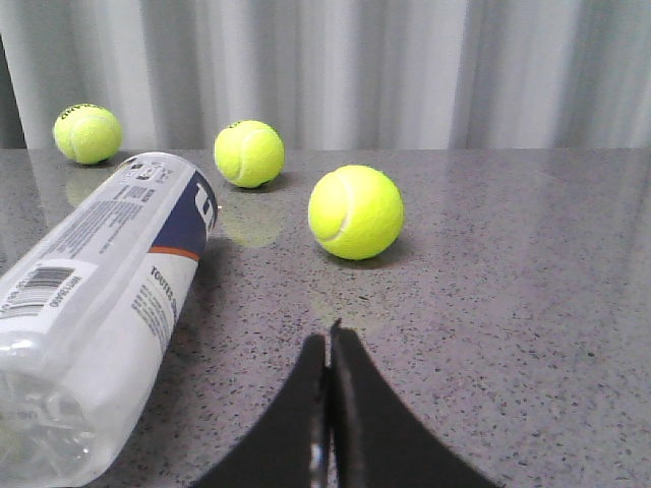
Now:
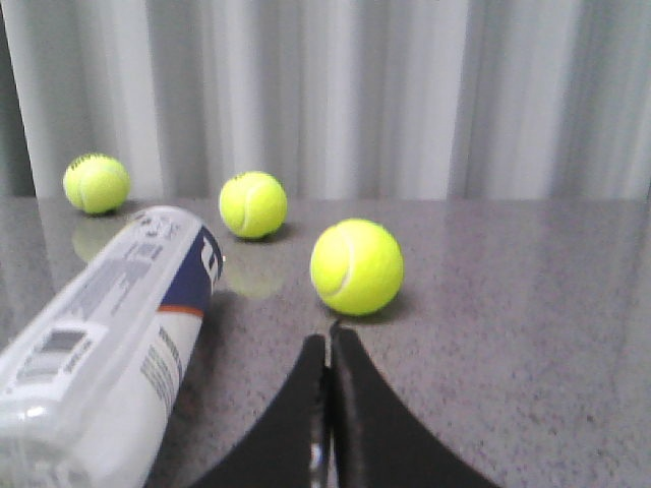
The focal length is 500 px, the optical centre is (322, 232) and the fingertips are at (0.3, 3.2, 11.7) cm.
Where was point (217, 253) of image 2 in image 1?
[211, 199]
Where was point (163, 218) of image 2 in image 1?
[154, 162]
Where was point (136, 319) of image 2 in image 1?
[127, 258]
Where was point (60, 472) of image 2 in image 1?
[50, 402]
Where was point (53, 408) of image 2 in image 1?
[39, 341]
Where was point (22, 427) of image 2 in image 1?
[7, 360]
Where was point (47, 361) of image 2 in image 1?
[32, 296]
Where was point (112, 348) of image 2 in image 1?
[101, 284]
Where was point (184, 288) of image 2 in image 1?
[177, 230]
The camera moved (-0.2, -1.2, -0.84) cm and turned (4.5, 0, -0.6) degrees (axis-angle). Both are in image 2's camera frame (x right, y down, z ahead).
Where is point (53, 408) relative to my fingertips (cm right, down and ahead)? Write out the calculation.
Match in image 1: (39, 341)
Lens distortion: small
Corrected for the turn = (39, 341) rotated by (-4.5, 0, 0.6) degrees = (32, 380)
Disparity in y = 380 − 408 = -28 px
Pixels from centre = 380 − 232 = 148 px
Depth = (focal length × move down − pixels from centre × move ahead) ÷ disparity = (500 × (-1.2) − 148 × (-0.84)) ÷ (-28) = (-600 − (-124.32)) ÷ (-28) = -475.68 ÷ (-28) = 17.0 cm
Right of the camera ≈ -9.0 cm
Down from the camera ≈ 5.9 cm
From the fingertips = (right, down, depth) − fingertips = (-9.0, 5.9, 17.0) − (0.3, 3.2, 11.7) = (-9.3, 2.7, 5.3) cm
Is that point where the fingertips would close? no
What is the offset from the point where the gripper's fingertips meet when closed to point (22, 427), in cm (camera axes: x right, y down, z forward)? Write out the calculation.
Match in image 1: (7, 360)
Lens distortion: small
Corrected for the turn = (7, 360) rotated by (-4.5, 0, 0.6) degrees = (-2, 399)
Disparity in y = 399 − 427 = -28 px
Pixels from centre = 399 − 232 = 167 px
Depth = (focal length × move down − pixels from centre × move ahead) ÷ disparity = (500 × (-1.2) − 167 × (-0.84)) ÷ (-28) = (-600 − (-140.28)) ÷ (-28) = -459.72 ÷ (-28) = 16.4 cm
Right of the camera ≈ -9.7 cm
Down from the camera ≈ 6.3 cm
From the fingertips = (right, down, depth) − fingertips = (-9.7, 6.3, 16.4) − (0.3, 3.2, 11.7) = (-10.0, 3.1, 4.7) cm
Is that point where the fingertips would close? no
